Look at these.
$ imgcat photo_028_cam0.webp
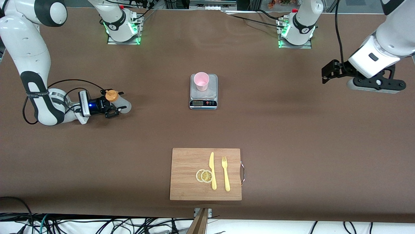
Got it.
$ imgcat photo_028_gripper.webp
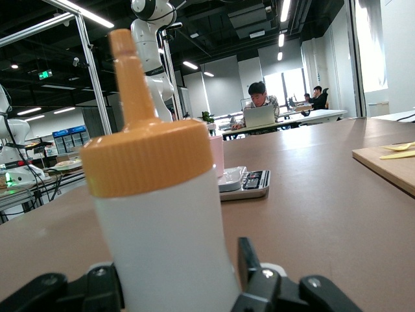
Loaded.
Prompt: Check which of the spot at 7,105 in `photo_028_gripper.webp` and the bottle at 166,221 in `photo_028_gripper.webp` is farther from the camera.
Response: The spot at 7,105 in `photo_028_gripper.webp`

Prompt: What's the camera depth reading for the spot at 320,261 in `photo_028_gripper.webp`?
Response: 248 mm

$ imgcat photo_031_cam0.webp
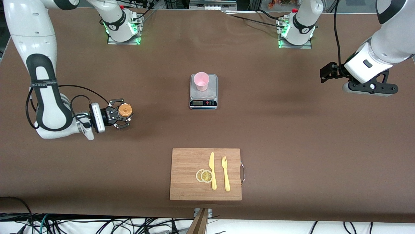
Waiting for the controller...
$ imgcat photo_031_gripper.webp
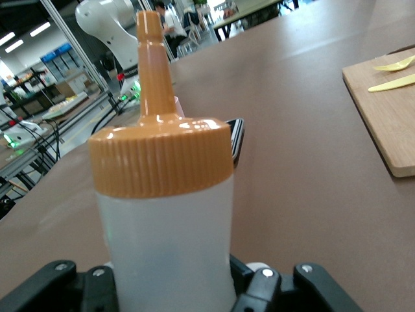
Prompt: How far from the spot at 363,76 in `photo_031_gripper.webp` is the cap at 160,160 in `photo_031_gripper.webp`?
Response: 516 mm

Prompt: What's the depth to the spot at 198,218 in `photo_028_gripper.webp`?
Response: 99 mm

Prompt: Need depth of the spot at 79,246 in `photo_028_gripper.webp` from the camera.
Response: 403 mm

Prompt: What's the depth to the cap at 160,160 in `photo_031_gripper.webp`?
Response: 74 mm

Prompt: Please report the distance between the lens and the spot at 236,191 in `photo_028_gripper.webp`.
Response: 468 mm

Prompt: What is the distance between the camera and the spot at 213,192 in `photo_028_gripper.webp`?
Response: 105 mm

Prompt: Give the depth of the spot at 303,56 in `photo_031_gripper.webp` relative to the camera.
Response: 718 mm

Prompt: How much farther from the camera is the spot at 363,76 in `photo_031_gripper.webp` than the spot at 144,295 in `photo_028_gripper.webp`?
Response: 365 mm

